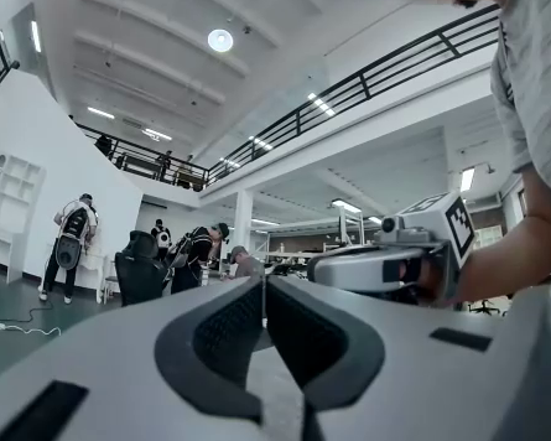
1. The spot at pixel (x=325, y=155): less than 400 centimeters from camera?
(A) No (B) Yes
(B)
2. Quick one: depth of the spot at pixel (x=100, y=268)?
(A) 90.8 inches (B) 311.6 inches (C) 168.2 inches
(A)
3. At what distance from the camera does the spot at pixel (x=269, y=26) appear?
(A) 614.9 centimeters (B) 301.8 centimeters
(B)
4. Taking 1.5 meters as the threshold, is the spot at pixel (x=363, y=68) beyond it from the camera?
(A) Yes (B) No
(A)
